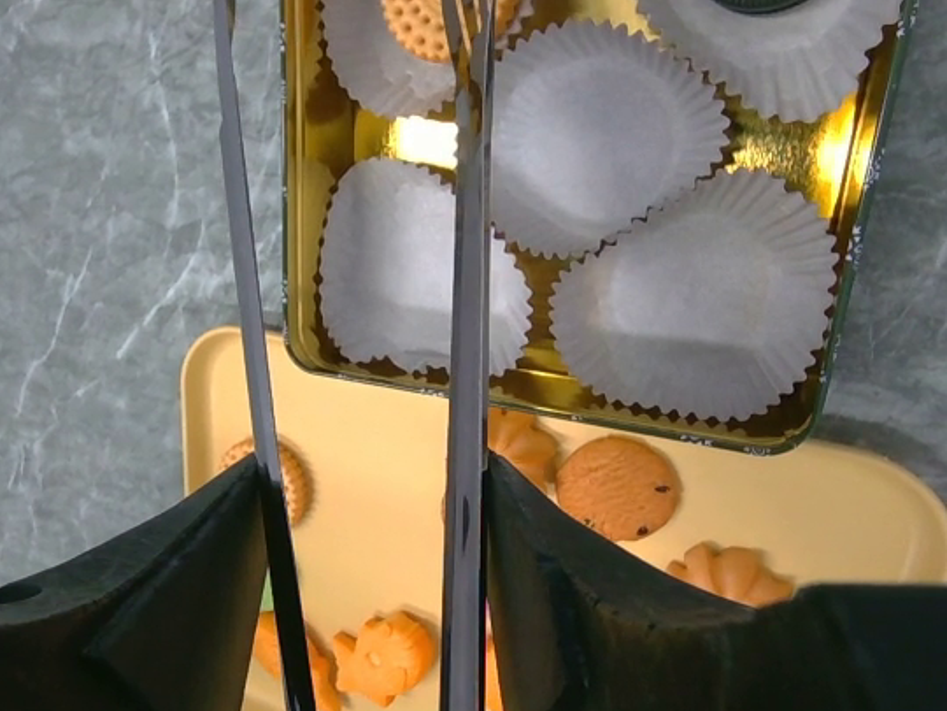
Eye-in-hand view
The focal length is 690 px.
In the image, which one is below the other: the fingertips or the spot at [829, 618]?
The spot at [829, 618] appears below the fingertips in the image.

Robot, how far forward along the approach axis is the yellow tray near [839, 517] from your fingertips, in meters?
Something like 0.032 meters.

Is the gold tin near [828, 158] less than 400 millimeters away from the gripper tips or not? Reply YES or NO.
YES.

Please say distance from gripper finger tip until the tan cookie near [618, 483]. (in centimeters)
Close to 13.6 centimeters.

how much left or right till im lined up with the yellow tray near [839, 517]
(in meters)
That's 0.153 meters to the right.

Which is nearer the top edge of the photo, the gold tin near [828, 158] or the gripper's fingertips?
The gold tin near [828, 158] is nearer the top of the photo than the gripper's fingertips.

